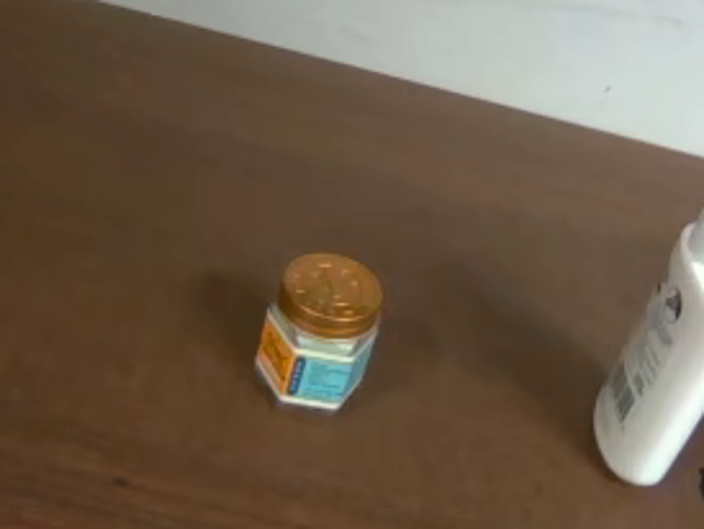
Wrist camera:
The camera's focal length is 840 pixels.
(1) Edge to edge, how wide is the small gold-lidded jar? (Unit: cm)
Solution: Looks like 4.2 centimeters.
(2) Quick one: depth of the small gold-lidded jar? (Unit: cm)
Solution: The camera is 30.2 centimeters from the small gold-lidded jar.
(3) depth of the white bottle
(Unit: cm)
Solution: 28.9 centimeters.
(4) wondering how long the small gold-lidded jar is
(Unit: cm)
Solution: Probably 6.0 centimeters.
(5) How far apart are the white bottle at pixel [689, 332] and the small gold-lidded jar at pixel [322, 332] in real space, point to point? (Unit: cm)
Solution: approx 12.8 centimeters
